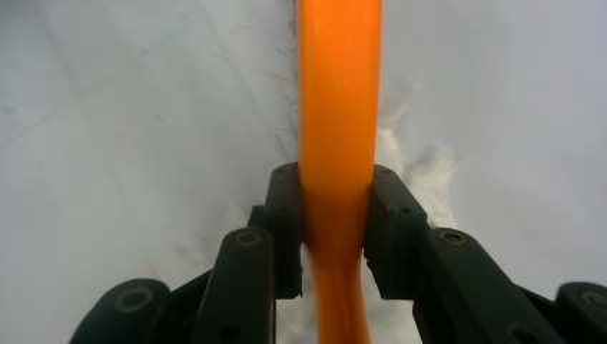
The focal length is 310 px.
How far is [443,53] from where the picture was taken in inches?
6.12

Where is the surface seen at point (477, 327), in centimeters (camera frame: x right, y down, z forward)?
(2.7, 2.4, 4.7)

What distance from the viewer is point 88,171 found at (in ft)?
0.59

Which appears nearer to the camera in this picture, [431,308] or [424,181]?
[431,308]

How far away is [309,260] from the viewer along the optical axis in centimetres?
9.6

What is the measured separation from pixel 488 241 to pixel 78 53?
0.25 metres

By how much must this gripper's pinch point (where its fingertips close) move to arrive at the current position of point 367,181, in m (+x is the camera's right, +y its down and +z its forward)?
(0.010, -0.006, -0.022)

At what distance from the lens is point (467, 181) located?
0.481 feet

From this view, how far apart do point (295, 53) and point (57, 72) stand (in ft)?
0.48

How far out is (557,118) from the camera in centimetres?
14.4

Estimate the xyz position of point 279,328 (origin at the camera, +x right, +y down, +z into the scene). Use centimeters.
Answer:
(-1.1, 7.5, 14.9)

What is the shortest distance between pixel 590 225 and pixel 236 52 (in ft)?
0.63

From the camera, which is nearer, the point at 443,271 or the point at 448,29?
the point at 443,271

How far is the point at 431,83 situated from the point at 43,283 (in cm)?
24.0

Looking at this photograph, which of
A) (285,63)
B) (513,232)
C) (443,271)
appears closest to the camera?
(443,271)

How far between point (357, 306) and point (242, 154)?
10.0cm

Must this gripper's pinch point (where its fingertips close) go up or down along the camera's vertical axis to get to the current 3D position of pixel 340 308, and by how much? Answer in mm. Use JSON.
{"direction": "down", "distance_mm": 33}

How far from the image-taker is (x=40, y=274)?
17.8 centimetres

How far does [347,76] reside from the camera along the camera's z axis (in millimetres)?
80

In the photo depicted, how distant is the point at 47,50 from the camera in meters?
0.19

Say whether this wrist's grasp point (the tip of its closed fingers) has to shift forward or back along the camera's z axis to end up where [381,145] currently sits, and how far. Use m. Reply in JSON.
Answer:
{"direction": "forward", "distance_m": 0.042}

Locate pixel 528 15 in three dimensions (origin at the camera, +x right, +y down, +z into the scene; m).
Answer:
(0.111, -0.077, 0.151)

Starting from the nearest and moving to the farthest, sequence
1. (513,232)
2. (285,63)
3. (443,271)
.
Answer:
(443,271) → (513,232) → (285,63)

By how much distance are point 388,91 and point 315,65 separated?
88mm

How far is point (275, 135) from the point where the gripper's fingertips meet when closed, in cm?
6.4

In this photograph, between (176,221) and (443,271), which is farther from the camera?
(176,221)

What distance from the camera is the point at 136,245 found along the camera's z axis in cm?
17.0
